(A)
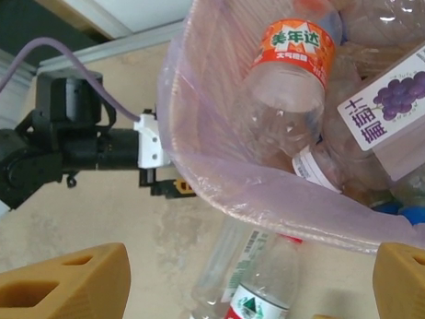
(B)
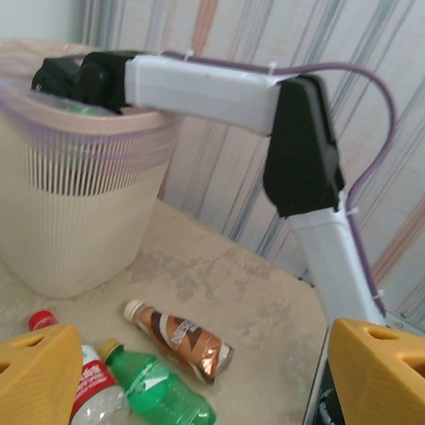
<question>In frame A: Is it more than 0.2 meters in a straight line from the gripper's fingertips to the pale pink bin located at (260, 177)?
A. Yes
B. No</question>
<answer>B</answer>
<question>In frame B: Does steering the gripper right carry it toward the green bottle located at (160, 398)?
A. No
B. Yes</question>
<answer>A</answer>
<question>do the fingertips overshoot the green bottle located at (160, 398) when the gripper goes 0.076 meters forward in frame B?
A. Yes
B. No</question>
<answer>B</answer>
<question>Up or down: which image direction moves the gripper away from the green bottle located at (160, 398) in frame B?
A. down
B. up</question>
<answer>B</answer>
